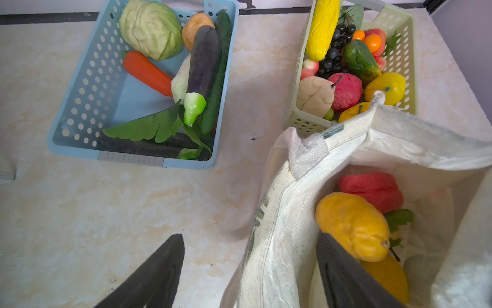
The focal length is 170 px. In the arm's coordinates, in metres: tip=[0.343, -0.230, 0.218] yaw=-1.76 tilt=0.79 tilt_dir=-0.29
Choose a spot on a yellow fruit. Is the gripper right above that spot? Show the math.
Yellow fruit: at (347, 217)
Spot straight below the gripper: (235, 220)
Error right in the picture ≈ 0.121 m
Error up in the picture ≈ 0.008 m
Picture right, in the arm's axes = (cos(yaw), sin(yaw)) = (cos(-1.76), sin(-1.76)) = (-0.188, -0.982)
Picture up, in the arm's axes = (-sin(yaw), cos(yaw)) = (0.982, -0.188)
Move = error right · picture right + error up · picture up = 0.121 · (-0.188, -0.982) + 0.008 · (0.982, -0.188) = (-0.015, -0.120) m
Target = tip + move = (0.343, -0.230) + (-0.015, -0.120) = (0.328, -0.350) m
Length of the move = √((-0.015)² + (-0.120)²) = 0.121 m
Lined up (within 0.02 m)? 0.121 ≥ 0.02, so no
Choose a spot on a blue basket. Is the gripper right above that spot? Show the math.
Blue basket: at (106, 98)
Spot straight below the gripper: (235, 220)
Error right in the picture ≈ -0.221 m
Error up in the picture ≈ 0.184 m
Picture right, in the arm's axes = (cos(yaw), sin(yaw)) = (cos(-1.76), sin(-1.76)) = (-0.188, -0.982)
Picture up, in the arm's axes = (-sin(yaw), cos(yaw)) = (0.982, -0.188)
Move = error right · picture right + error up · picture up = -0.221 · (-0.188, -0.982) + 0.184 · (0.982, -0.188) = (0.222, 0.182) m
Target = tip + move = (0.343, -0.230) + (0.222, 0.182) = (0.565, -0.048) m
Length of the move = √(0.222² + 0.182²) = 0.287 m
Lined up (within 0.02 m)? 0.287 ≥ 0.02, so no
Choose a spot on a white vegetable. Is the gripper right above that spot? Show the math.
White vegetable: at (180, 80)
Spot straight below the gripper: (235, 220)
Error right in the picture ≈ -0.091 m
Error up in the picture ≈ 0.193 m
Picture right, in the arm's axes = (cos(yaw), sin(yaw)) = (cos(-1.76), sin(-1.76)) = (-0.188, -0.982)
Picture up, in the arm's axes = (-sin(yaw), cos(yaw)) = (0.982, -0.188)
Move = error right · picture right + error up · picture up = -0.091 · (-0.188, -0.982) + 0.193 · (0.982, -0.188) = (0.207, 0.053) m
Target = tip + move = (0.343, -0.230) + (0.207, 0.053) = (0.550, -0.177) m
Length of the move = √(0.207² + 0.053²) = 0.214 m
Lined up (within 0.02 m)? 0.214 ≥ 0.02, so no
